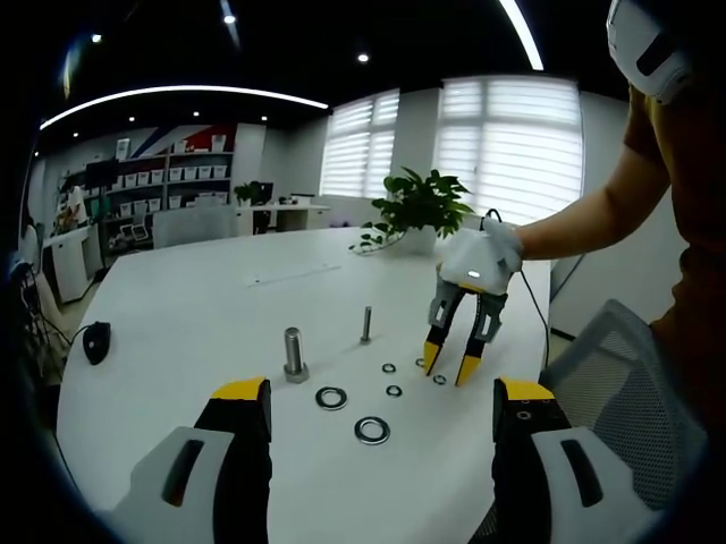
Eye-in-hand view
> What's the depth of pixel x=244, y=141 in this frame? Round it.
That's 3.63 metres.
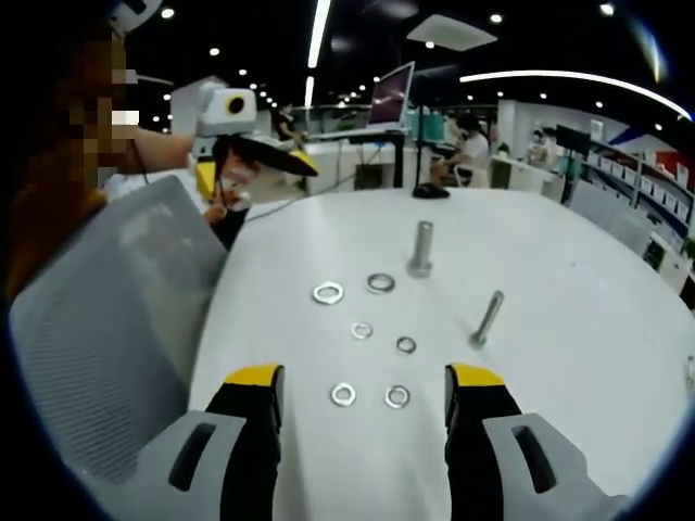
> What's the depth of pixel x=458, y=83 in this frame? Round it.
That's 1.36 metres.
